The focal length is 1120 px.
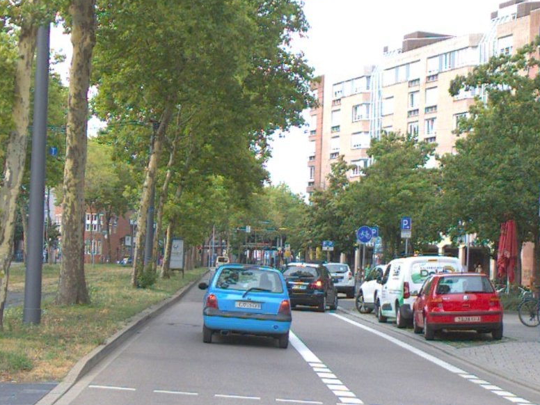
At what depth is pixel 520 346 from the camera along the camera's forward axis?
22484mm

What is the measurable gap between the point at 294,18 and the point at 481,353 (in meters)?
26.7

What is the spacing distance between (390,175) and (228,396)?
44.2m

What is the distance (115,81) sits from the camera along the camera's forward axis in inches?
1813

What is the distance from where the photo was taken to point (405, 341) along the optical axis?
24463 mm

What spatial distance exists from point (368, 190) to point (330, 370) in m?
38.6

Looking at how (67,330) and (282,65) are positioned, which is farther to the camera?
(282,65)

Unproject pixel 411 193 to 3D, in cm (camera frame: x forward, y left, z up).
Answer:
(5363, -674, 40)

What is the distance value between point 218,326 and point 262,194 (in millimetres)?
56247

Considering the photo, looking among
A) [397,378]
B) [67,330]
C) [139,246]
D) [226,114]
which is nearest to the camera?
[397,378]

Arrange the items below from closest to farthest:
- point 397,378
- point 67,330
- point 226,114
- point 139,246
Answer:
point 397,378, point 67,330, point 139,246, point 226,114

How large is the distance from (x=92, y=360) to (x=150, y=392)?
2.05 metres

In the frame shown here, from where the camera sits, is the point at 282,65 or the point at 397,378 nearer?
the point at 397,378

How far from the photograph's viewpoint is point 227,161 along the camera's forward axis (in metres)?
73.6

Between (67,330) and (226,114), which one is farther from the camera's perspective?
(226,114)

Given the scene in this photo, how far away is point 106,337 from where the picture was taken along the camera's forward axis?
18127 millimetres

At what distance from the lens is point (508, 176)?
40.2m

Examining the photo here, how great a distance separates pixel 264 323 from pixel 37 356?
557 cm

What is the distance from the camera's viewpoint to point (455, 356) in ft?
68.7

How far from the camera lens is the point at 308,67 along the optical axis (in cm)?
4532

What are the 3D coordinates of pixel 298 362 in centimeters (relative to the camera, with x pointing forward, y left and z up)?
(1756, -45, -240)

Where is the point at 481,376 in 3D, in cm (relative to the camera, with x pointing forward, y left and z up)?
(1741, -328, -258)

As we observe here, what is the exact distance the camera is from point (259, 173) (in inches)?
2930
